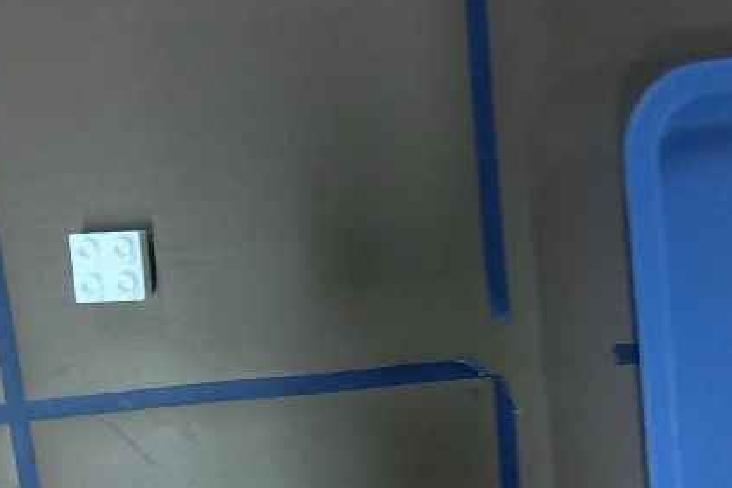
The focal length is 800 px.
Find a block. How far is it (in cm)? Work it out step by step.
Position in the image: (109, 262)
Edge pixels: (74, 268), (150, 265)
Apparent size = sqrt((150 - 74)^2 + (268 - 265)^2) = 76 px
Actual size: about 3.5 cm
Distance from the camera = focal length * actual size / apparent size = 800 * 3.5 / 76 = 36.8 cm
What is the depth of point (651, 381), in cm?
35.9
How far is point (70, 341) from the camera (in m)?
0.375
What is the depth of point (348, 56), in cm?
35.4
